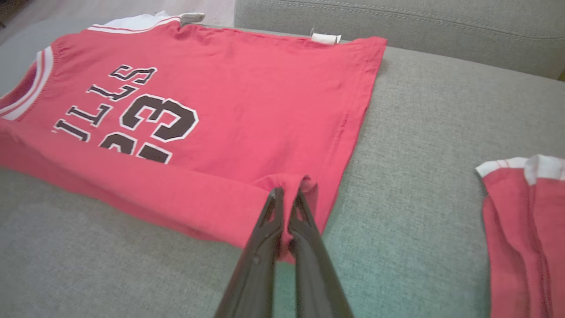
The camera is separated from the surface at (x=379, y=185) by 15.9 cm.
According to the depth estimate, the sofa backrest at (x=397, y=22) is 31.0 cm from the camera.
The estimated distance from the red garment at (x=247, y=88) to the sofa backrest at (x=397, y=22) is 26.6 cm.
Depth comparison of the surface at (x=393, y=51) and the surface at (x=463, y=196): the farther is the surface at (x=393, y=51).
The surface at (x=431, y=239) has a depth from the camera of 14.2 cm.
